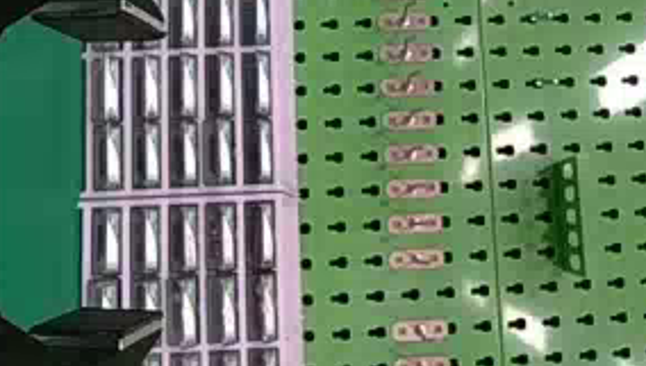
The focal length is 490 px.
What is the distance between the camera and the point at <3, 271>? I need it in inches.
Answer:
18.2 inches
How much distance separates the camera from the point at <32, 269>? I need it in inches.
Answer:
19.6 inches
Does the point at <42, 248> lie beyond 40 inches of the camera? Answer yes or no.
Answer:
no
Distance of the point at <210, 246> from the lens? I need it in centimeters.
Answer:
56.0 centimeters
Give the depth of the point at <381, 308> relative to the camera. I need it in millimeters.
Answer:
685 millimeters
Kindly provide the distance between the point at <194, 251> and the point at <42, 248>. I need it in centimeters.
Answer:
14.1 centimeters
